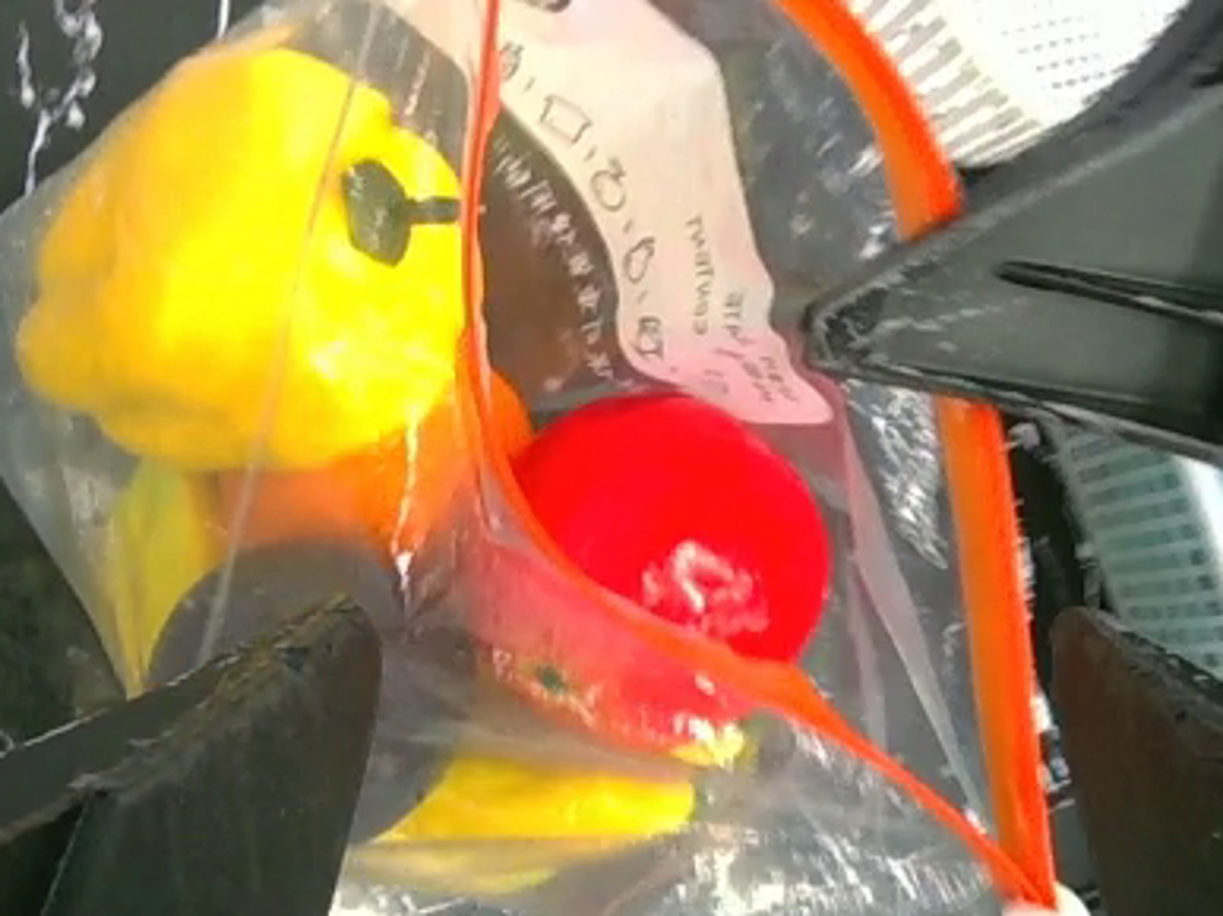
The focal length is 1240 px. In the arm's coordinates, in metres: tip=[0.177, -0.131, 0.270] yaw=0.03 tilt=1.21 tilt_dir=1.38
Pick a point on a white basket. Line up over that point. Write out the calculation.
White basket: pixel (1170, 548)
Where the gripper would land: (297, 739)
Offset right in the image: about 0.311 m
Offset up in the image: about 0.082 m
Image right, in the arm's axes = (cos(yaw), sin(yaw)) = (cos(0.03), sin(0.03)) = (1.000, 0.030)
Image up, in the arm's axes = (-sin(yaw), cos(yaw)) = (-0.030, 1.000)
Move = offset right * image right + offset up * image up = 0.311 * (1.000, 0.030) + 0.082 * (-0.030, 1.000) = (0.309, 0.091) m
Goal = tip + move = (0.177, -0.131) + (0.309, 0.091) = (0.486, -0.040) m
Length of the move = sqrt(0.309^2 + 0.091^2) = 0.322 m
Lined up already (within 0.02 m)? 0.322 >= 0.02, so no
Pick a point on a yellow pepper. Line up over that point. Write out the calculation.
Yellow pepper: pixel (251, 257)
Where the gripper would land: (297, 739)
Offset right in the image: about -0.050 m
Offset up in the image: about 0.067 m
Image right, in the arm's axes = (cos(yaw), sin(yaw)) = (cos(0.03), sin(0.03)) = (1.000, 0.030)
Image up, in the arm's axes = (-sin(yaw), cos(yaw)) = (-0.030, 1.000)
Move = offset right * image right + offset up * image up = -0.050 * (1.000, 0.030) + 0.067 * (-0.030, 1.000) = (-0.052, 0.066) m
Goal = tip + move = (0.177, -0.131) + (-0.052, 0.066) = (0.125, -0.065) m
Length of the move = sqrt((-0.052)^2 + 0.066^2) = 0.084 m
Lined up already (within 0.02 m)? 0.084 >= 0.02, so no
